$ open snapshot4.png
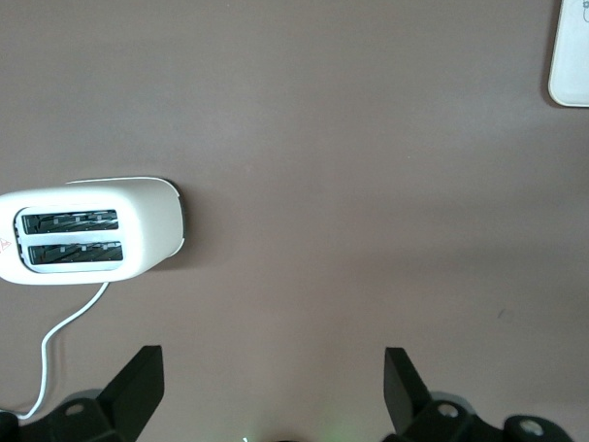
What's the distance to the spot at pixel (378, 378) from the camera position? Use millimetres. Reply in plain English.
The camera is 662mm from the spot at pixel (378, 378).
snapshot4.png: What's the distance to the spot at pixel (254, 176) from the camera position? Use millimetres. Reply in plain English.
Approximately 617mm.
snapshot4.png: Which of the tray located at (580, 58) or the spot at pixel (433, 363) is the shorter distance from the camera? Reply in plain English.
The tray located at (580, 58) is the nearer one.
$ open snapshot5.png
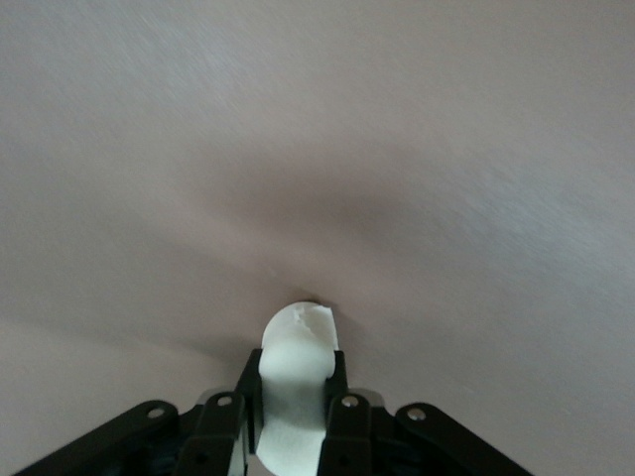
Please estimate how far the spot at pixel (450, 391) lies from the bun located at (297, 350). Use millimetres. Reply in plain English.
About 82mm, straight-line.
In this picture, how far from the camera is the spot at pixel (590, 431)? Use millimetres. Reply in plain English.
Around 179mm.
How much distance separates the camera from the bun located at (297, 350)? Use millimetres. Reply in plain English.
Somewhere near 132mm.
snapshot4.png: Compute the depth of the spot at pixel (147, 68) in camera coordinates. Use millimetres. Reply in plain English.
It's 598mm away.
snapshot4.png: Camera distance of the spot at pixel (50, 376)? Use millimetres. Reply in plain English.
Its depth is about 692mm.
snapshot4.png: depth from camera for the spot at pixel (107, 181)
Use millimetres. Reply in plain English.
Roughly 610mm.
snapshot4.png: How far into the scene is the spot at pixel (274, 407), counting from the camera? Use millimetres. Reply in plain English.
Estimated at 681mm.
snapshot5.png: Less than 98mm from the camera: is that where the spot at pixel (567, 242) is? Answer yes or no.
no
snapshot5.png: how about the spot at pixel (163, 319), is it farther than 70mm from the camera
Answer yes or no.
yes
